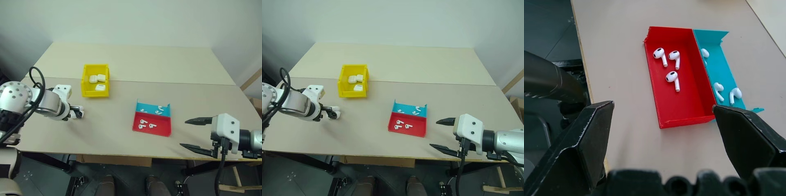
Query: How much distance separates the camera from the earbuds located at <673, 79>, in inches?
Result: ~9.5 inches
Query: How much distance separates the camera from the surface at <634, 28>, in inches?
Result: ~11.0 inches
Query: How much distance separates the camera from the surface at <716, 103>, in inches?
Result: ~8.7 inches
Query: How much distance separates the camera from the surface at <762, 130>, in inches?
Result: ~2.5 inches
